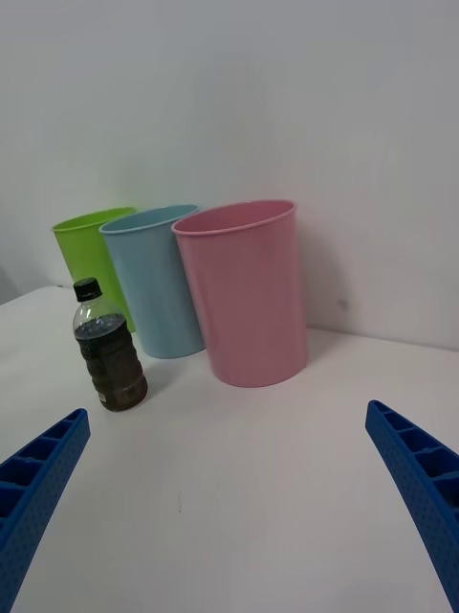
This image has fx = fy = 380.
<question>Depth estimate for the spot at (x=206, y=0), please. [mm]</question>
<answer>502 millimeters</answer>
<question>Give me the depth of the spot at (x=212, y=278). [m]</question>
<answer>0.46 meters</answer>
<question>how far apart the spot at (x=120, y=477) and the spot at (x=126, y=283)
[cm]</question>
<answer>29 centimeters</answer>
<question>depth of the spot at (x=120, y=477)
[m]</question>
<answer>0.41 meters</answer>
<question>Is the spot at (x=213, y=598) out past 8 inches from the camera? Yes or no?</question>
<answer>yes</answer>
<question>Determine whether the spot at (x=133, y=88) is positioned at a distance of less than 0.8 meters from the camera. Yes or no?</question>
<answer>yes</answer>
